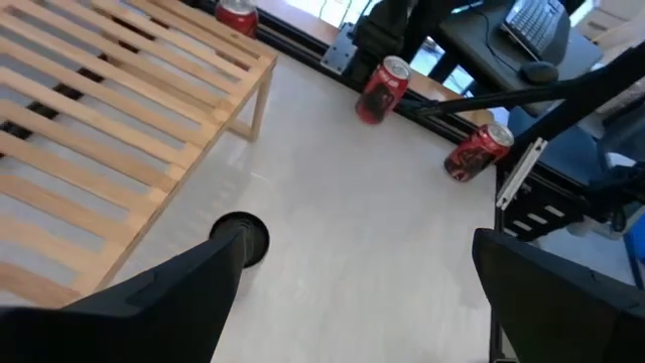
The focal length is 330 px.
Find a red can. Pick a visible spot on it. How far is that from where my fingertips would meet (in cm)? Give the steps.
Where the fingertips would meet: pixel (355, 242), depth ≈ 11.0 cm
Red can: pixel (386, 87), depth ≈ 56.7 cm
Forward = object depth − fingertip depth = 56.7 − 11.0 = 45.7 cm
Right of the fingertips ≈ 9.6 cm
Down from the fingertips ≈ -18.9 cm
Distance = √(forward² + right² + down²) = √(45.7² + 9.6² + (-18.9)²) = 50.4 cm
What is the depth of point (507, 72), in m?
0.81
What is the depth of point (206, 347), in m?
0.08
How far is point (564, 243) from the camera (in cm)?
196.8
